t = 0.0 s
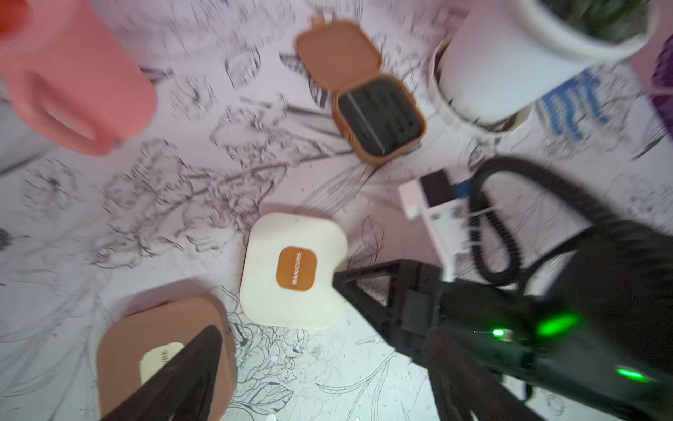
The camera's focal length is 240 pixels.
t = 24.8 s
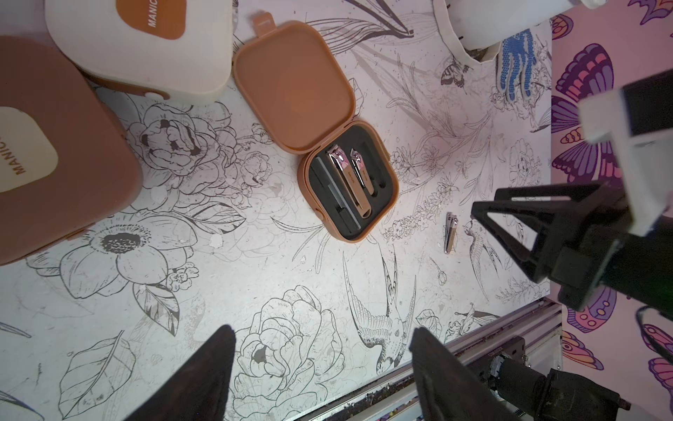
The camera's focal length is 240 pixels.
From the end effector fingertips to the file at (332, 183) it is 6.8 in.
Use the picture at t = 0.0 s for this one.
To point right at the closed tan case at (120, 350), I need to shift 7.1 in to the left and 4.4 in down.
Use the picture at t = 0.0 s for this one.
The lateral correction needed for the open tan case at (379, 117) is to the right.
